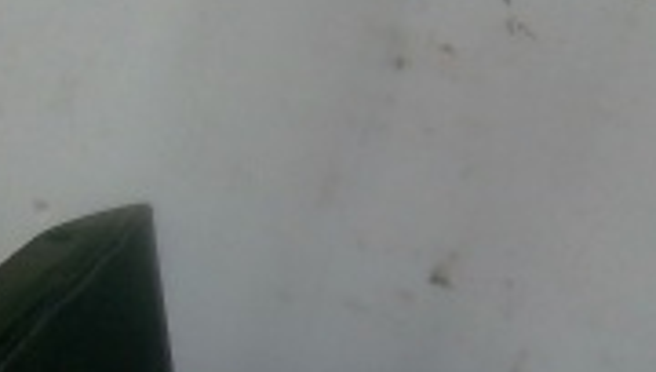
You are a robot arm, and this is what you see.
**Looking at this photo, what's the depth of the point at (41, 100)? Answer in a sentence.**
The point at (41, 100) lies at roughly 12 in from the camera.

**Can you measure the point at (446, 155) to the point at (246, 359)? Answer in a sentence.**
Measured point to point, the point at (446, 155) and the point at (246, 359) are 4 in apart.

**What's the depth to the point at (260, 249)? Answer in a sentence.**
The point at (260, 249) is at a depth of 12 in.

